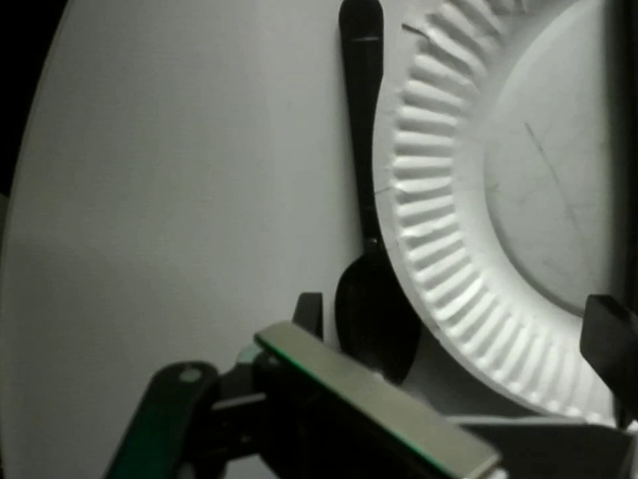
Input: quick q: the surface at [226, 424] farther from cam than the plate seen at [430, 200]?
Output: No
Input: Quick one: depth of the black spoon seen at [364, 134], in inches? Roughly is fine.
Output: The black spoon seen at [364, 134] sits about 8 in away.
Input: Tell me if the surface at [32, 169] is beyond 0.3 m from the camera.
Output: No
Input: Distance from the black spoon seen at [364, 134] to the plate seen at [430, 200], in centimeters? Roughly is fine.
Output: Best guess: 4 cm.
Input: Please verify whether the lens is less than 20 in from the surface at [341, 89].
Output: Yes
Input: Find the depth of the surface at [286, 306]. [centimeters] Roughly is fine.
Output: 22 cm from the camera.
